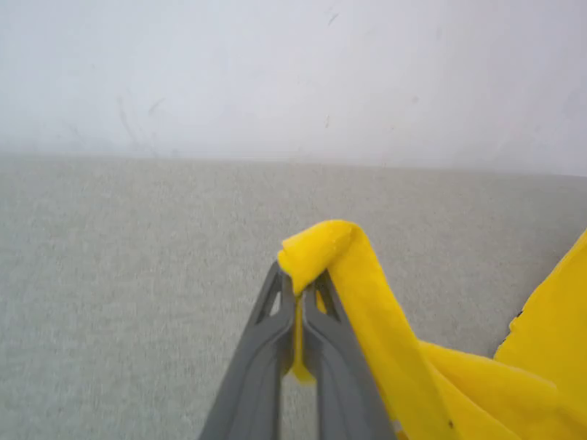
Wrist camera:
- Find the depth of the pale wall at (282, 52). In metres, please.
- 0.426 m
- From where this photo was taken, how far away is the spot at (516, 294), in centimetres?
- 27.8 cm
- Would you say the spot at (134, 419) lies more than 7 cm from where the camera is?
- yes
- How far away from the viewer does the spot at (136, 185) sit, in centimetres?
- 31.5 cm
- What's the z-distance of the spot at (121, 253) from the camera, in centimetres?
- 24.6 cm
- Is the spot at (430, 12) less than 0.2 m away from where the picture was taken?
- no
